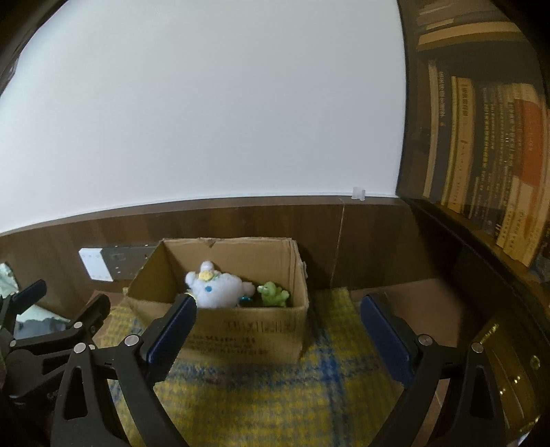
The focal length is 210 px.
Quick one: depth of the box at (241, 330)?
9.1 inches
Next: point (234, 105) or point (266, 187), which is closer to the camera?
point (234, 105)
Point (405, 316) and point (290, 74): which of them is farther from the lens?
point (405, 316)
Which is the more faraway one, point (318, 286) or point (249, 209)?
point (318, 286)
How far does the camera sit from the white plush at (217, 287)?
11.7 inches
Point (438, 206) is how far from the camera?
11.6 inches
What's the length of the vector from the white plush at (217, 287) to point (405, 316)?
15.1 inches
